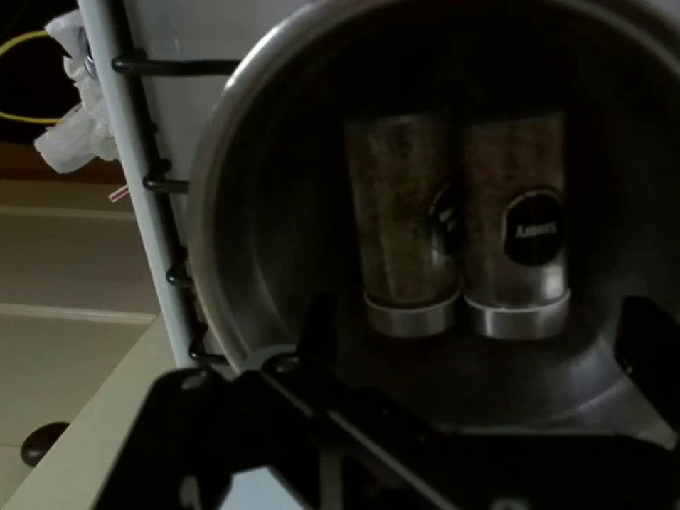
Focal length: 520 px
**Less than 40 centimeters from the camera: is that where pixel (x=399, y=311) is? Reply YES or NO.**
YES

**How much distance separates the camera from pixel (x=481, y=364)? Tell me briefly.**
Maybe 19.6 centimeters.

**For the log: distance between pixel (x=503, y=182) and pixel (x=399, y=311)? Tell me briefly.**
Best guess: 6.0 centimeters.

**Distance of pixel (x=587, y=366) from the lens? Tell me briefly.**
Close to 18.2 centimeters.

